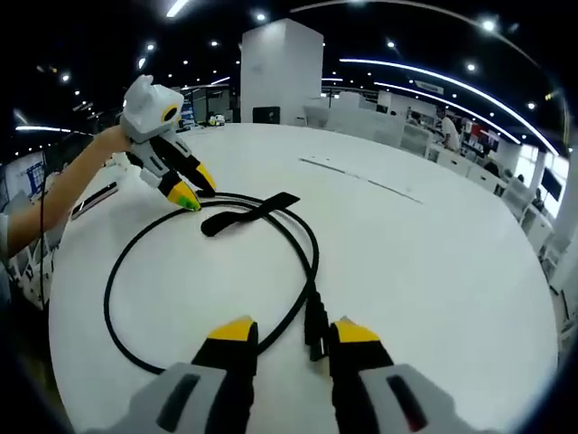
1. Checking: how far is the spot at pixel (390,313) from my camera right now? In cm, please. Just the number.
13.1
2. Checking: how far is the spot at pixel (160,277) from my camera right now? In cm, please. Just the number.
15.0
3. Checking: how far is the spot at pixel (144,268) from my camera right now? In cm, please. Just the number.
15.4
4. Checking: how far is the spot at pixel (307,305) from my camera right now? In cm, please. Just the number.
13.7
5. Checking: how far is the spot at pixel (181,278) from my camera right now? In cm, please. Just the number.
15.2
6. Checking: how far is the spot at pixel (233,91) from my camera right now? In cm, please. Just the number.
288.7
